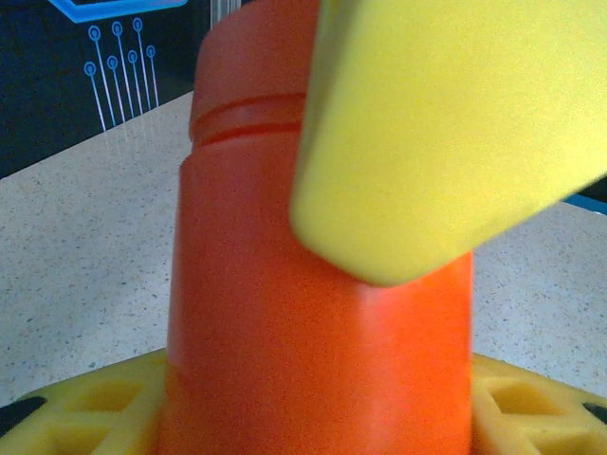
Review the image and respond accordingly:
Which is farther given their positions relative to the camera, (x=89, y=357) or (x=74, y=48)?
(x=74, y=48)

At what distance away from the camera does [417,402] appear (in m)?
0.047

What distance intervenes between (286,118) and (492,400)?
0.056m

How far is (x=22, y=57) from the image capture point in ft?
1.280

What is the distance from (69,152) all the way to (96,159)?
0.040m

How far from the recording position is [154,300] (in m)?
0.318

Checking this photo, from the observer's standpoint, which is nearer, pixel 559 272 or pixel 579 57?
pixel 579 57

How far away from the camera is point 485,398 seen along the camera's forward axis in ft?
0.199

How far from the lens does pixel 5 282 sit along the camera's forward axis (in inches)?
12.22

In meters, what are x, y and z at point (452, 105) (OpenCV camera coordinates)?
(0.012, -0.010, 0.030)

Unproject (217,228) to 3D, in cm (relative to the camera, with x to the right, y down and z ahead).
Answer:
(-1.2, 0.0, 5.0)

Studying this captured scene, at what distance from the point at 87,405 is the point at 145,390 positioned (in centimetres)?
1.0

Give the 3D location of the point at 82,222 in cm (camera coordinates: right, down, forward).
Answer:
(-22.8, -0.5, 37.8)

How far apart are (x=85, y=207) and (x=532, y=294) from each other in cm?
48.7

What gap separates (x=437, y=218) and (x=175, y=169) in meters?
0.477

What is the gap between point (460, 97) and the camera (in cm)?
3.0

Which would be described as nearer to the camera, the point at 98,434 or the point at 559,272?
the point at 98,434

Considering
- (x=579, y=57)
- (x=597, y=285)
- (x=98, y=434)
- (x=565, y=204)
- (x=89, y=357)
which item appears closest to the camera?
(x=579, y=57)

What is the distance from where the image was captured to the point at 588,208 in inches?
22.48

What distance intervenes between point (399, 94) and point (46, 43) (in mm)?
517

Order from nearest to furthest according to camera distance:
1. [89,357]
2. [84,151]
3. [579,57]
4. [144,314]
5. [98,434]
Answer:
[579,57] → [98,434] → [89,357] → [144,314] → [84,151]

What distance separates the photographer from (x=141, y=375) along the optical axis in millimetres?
72

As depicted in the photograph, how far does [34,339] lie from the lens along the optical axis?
27.6cm
